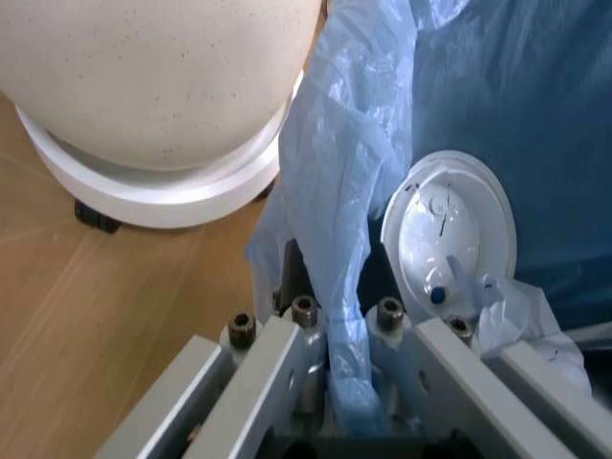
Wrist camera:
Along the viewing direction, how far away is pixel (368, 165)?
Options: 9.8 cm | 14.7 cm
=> 9.8 cm
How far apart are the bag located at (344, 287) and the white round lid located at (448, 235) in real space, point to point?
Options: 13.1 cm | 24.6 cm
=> 13.1 cm
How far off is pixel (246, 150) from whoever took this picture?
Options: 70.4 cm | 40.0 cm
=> 40.0 cm
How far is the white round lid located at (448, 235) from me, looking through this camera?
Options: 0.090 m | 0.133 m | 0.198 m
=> 0.198 m
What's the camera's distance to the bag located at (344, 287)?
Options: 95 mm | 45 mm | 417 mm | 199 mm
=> 95 mm
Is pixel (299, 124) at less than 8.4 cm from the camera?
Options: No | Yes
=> No
